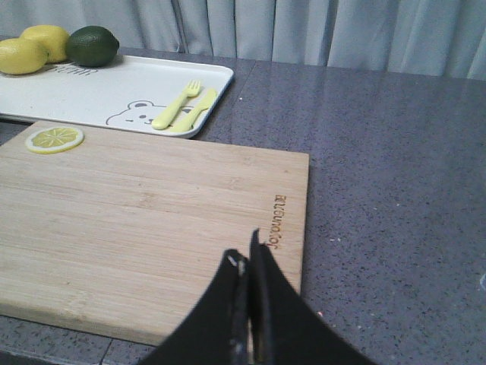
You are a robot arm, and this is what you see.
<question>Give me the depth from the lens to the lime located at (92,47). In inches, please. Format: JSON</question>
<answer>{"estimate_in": 24.7}</answer>
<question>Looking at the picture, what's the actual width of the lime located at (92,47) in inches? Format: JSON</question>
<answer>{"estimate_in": 3.3}</answer>
